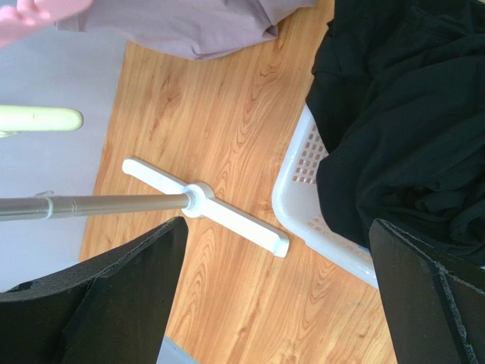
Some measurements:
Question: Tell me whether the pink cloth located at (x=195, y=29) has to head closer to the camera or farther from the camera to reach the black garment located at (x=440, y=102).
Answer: Closer.

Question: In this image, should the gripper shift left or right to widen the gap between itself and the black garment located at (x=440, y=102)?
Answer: Left.

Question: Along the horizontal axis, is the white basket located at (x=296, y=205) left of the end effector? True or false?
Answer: False.

